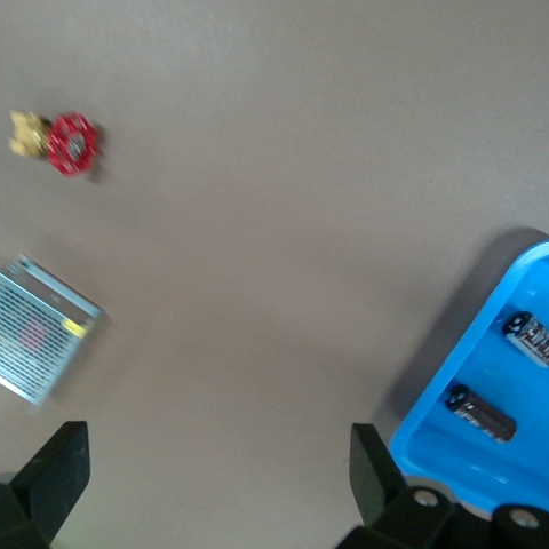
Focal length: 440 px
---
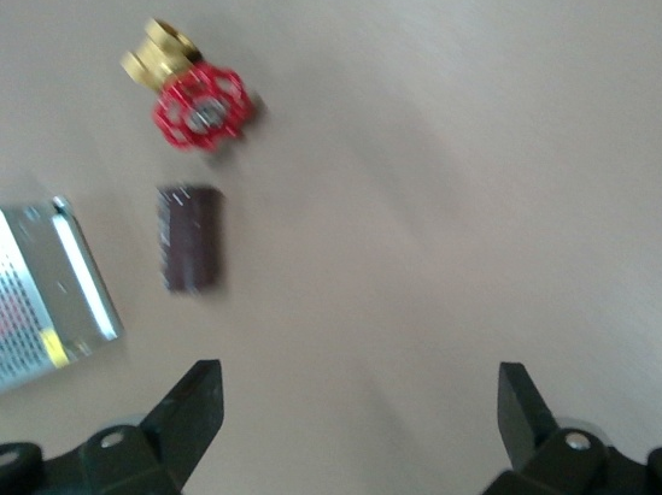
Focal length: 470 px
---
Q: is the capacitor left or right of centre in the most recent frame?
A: left
